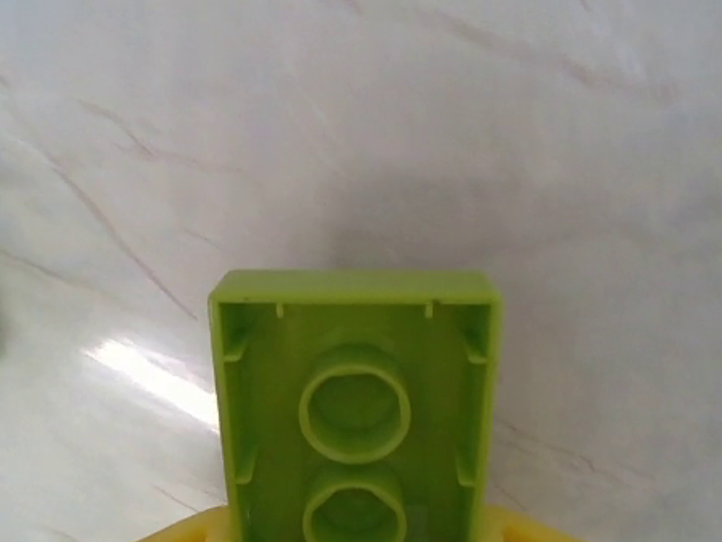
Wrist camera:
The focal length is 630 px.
(1) From the camera, how far is the lime green lego near [356, 468]? Report lengths in centimeters. Digits only.
Solution: 7.9
(2) From the camera, how far is point [13, 2]? Report lengths in centimeters. Digits only.
Solution: 9.1
(3) From the camera, how far is point [394, 359]? Report lengths in centimeters. Digits only.
Solution: 7.8
